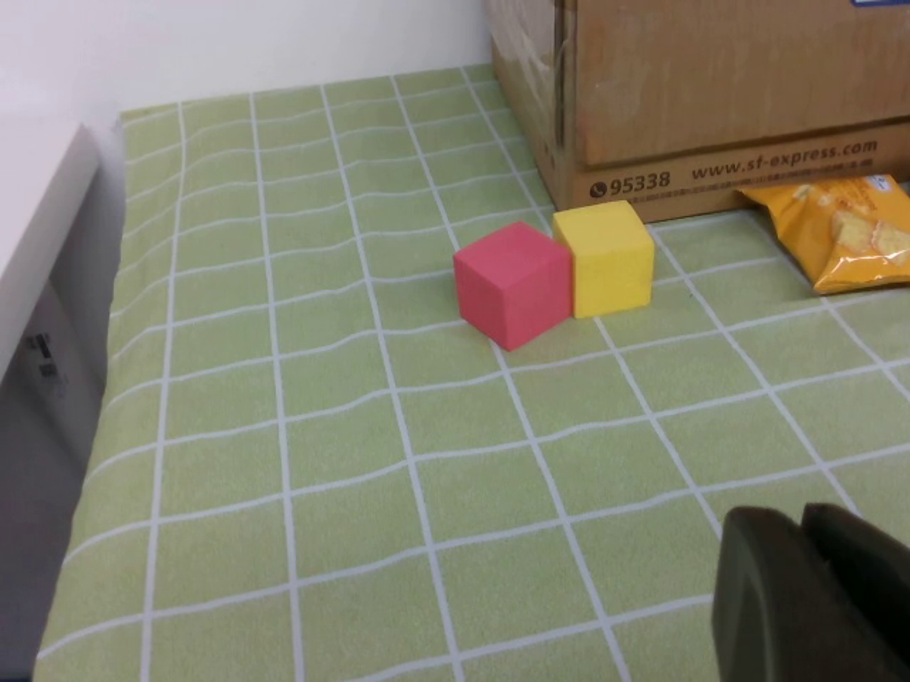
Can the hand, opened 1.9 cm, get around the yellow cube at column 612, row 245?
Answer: no
